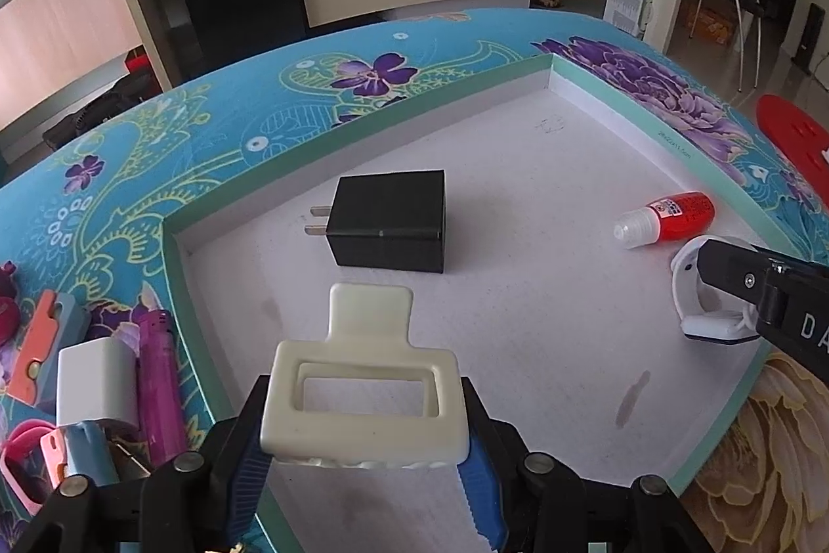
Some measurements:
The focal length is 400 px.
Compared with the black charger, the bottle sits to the right in the photo.
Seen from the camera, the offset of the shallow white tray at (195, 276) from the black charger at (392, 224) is 0.101 m to the left, 0.022 m down and 0.033 m forward.
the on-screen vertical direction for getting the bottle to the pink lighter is down
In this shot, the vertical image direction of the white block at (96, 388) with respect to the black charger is down.
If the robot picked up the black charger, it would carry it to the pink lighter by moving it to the left in the frame.
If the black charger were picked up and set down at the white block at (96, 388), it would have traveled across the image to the left.
